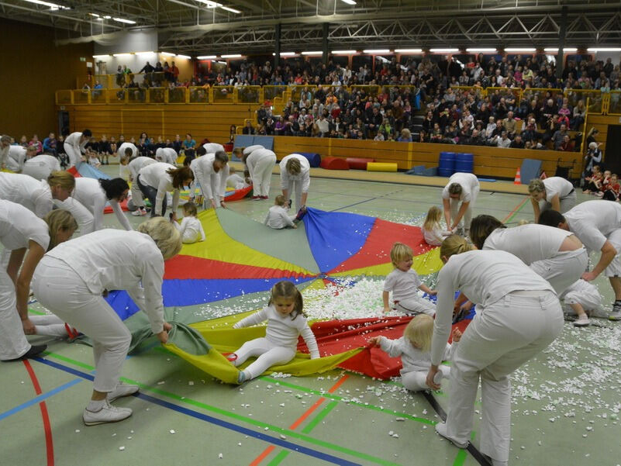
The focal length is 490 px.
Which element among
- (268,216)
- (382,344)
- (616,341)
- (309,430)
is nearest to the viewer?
(309,430)

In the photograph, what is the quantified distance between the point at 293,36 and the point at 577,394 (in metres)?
27.3

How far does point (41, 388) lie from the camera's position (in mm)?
3684

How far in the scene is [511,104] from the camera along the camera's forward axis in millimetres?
17535

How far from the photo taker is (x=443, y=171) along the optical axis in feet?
56.7

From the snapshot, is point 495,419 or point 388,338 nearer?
point 495,419

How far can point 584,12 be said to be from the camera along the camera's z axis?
773 inches

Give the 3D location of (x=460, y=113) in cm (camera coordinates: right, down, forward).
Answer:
(554, -442, 1808)

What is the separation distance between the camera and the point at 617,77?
17358mm

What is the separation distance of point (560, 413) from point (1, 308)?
426 cm

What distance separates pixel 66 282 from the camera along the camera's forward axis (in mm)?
2907

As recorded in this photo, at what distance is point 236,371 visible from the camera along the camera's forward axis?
364cm

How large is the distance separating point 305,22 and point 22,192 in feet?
65.0

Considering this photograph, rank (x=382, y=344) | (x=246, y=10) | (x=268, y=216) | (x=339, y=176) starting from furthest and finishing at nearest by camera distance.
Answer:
(x=246, y=10) > (x=339, y=176) > (x=268, y=216) > (x=382, y=344)

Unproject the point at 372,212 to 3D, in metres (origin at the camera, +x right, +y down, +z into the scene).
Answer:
(1.31, -0.43, 10.35)

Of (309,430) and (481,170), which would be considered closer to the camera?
(309,430)

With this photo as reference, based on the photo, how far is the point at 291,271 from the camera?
606 centimetres

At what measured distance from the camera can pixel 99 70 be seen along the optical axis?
99.4 ft

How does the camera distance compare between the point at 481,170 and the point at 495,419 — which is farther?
the point at 481,170

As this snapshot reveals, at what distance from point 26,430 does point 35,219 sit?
156cm

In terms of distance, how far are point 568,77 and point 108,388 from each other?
63.3 ft

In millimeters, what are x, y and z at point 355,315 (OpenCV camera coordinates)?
(450, 819, 4900)

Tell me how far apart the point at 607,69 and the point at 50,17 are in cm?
2683
